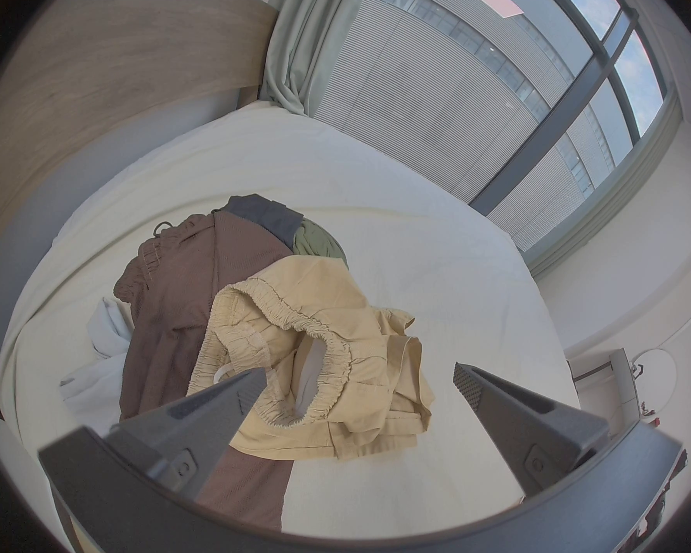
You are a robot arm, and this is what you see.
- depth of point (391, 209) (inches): 23.8
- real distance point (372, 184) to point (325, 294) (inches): 21.4
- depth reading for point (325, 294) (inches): 10.1
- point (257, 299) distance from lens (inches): 8.3
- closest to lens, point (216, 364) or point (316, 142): point (216, 364)
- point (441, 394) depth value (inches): 12.7
